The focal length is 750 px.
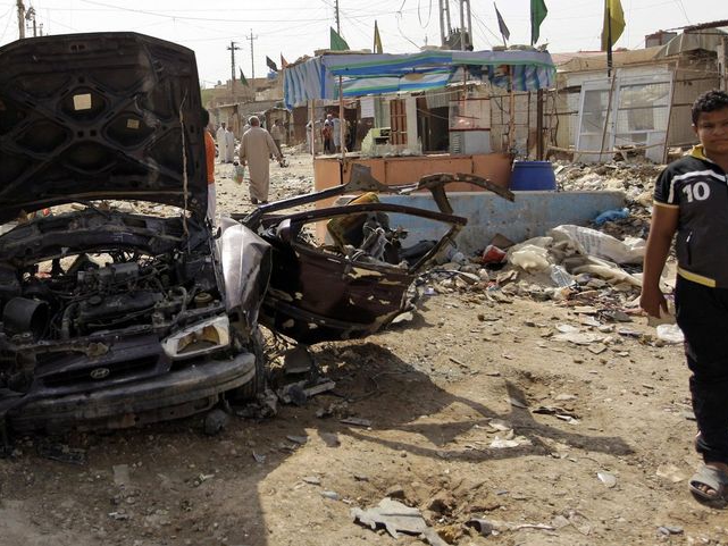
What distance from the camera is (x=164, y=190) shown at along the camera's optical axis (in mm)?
5464

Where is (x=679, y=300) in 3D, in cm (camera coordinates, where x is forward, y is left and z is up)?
(365, -155, -13)

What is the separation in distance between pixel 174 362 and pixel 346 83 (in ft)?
36.1

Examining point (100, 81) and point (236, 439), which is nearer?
point (236, 439)

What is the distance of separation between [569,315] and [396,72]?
5857mm

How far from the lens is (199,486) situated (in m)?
3.56

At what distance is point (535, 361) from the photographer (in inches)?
226

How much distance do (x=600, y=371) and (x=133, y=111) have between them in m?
3.86

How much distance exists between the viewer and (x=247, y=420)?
433cm

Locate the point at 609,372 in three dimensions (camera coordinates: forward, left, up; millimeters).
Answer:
(5518, -1819, -741)

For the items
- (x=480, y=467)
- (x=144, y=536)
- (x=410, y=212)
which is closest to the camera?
(x=144, y=536)

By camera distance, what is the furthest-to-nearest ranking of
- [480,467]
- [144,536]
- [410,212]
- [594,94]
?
[594,94], [410,212], [480,467], [144,536]

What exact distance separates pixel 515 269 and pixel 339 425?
475 centimetres

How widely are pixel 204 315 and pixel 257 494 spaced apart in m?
1.06

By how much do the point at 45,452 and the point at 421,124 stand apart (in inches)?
637

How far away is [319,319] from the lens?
515 centimetres

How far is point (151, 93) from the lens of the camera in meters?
5.31

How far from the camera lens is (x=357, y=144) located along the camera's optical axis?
2626 centimetres

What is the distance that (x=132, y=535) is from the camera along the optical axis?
123 inches

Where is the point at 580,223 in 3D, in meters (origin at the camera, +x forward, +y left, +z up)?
(10.38, -3.02, 0.70)

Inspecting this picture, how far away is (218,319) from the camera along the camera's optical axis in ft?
13.0

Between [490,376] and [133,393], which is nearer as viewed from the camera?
[133,393]

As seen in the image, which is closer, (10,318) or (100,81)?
(10,318)
